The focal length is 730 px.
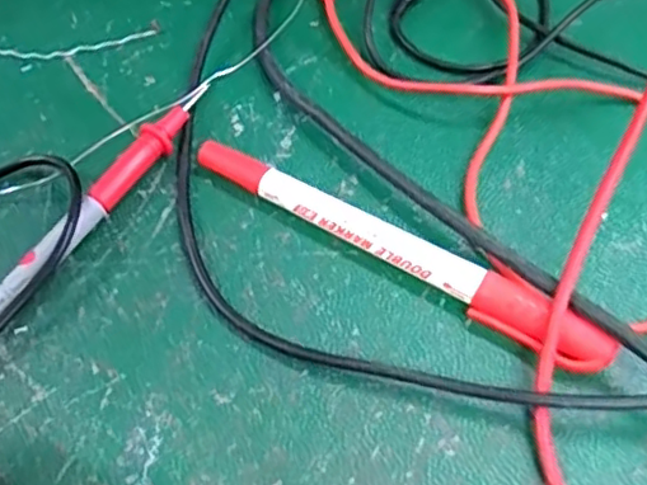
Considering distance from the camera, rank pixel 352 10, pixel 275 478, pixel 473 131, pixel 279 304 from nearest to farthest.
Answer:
pixel 275 478 → pixel 279 304 → pixel 473 131 → pixel 352 10

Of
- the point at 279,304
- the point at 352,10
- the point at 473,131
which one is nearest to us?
the point at 279,304

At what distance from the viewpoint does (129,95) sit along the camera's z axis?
267mm

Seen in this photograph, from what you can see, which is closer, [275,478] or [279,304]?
[275,478]

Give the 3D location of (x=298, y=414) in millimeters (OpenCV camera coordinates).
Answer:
(-7, 48, 204)

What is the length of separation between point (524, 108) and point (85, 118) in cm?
15.6

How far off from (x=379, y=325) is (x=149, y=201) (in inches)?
3.43

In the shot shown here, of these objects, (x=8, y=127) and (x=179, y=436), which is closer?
(x=179, y=436)

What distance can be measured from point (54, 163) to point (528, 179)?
6.21 inches

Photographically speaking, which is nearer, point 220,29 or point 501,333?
point 501,333

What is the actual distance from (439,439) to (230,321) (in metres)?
0.068

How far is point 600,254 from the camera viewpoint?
0.229 metres

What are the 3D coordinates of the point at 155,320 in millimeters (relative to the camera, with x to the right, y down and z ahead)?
(-51, 24, 219)

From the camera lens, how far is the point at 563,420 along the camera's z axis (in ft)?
0.663

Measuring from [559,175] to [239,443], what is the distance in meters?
0.135

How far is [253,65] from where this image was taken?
268 mm

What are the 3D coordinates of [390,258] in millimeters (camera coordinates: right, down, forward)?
(20, 5, 222)

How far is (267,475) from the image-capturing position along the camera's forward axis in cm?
19.5

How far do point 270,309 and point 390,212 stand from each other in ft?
0.171

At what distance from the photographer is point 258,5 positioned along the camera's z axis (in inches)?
11.26

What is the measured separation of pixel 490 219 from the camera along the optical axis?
0.236 m

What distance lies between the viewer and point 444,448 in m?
0.199

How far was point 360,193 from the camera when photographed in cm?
24.2
